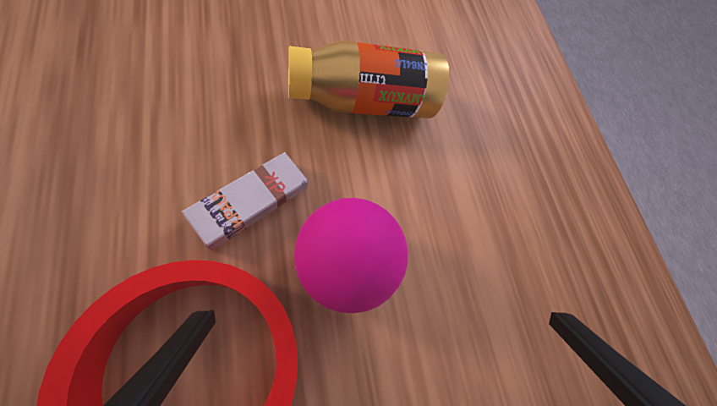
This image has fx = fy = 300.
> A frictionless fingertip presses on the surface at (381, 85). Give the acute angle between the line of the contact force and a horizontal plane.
around 43°
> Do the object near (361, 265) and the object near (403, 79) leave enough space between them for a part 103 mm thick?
no
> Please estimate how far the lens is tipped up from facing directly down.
around 24°
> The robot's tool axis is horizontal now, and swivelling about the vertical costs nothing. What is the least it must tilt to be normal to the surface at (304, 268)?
around 24°
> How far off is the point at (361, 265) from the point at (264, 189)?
around 78 mm
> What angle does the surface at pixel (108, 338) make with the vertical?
around 0°
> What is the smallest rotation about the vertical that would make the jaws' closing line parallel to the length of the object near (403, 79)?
around 5°
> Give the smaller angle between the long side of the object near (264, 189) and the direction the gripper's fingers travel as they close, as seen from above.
around 41°
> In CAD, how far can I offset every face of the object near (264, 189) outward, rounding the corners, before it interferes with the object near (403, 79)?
around 37 mm
